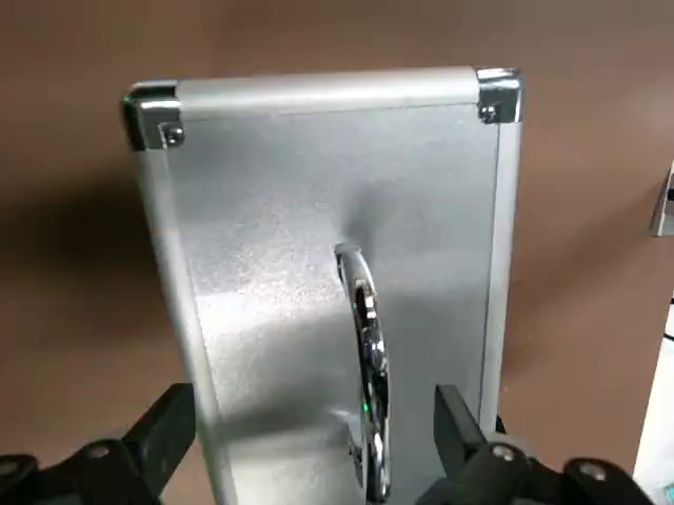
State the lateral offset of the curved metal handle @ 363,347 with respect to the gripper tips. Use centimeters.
1.7 centimeters right
